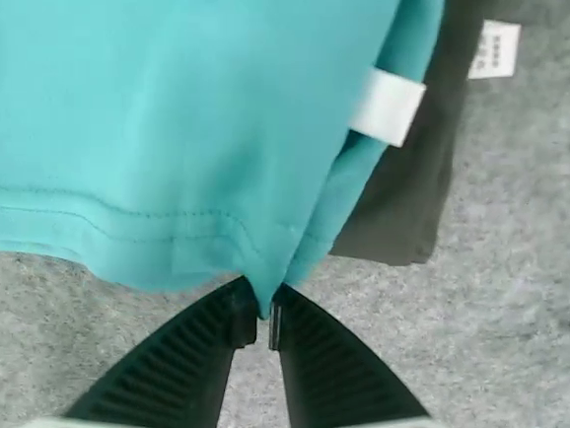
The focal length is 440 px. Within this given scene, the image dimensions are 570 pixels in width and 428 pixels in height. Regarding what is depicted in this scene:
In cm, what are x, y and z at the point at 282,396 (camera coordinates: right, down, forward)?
(-0.1, 9.1, 22.1)

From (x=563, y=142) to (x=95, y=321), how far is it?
208 millimetres

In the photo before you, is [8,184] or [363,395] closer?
[363,395]

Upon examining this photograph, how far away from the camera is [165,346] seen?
9.9 centimetres

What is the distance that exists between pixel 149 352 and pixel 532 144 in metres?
0.14

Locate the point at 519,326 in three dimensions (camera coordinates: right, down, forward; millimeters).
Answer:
(101, 49, 191)

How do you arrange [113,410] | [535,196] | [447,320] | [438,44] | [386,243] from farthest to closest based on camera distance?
[447,320], [535,196], [386,243], [438,44], [113,410]

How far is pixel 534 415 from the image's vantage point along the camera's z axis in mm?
215

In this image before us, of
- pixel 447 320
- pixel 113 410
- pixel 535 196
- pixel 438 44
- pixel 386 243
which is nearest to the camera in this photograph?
pixel 113 410

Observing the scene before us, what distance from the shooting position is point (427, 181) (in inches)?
5.24

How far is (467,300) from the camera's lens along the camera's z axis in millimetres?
187

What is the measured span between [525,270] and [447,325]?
40 millimetres

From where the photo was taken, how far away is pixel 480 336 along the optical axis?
19.5 cm

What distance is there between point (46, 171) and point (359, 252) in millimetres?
103

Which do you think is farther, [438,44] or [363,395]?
[438,44]

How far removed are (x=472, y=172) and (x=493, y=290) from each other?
0.180ft

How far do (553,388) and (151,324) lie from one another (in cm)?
19.0

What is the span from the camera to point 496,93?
0.15 m

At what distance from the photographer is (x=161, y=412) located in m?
0.08

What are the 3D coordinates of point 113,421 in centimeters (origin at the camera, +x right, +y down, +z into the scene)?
(-3.0, 3.6, 7.8)

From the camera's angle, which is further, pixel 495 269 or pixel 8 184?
pixel 495 269

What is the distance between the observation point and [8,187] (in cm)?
14.3

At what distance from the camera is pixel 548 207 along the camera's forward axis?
16.5cm
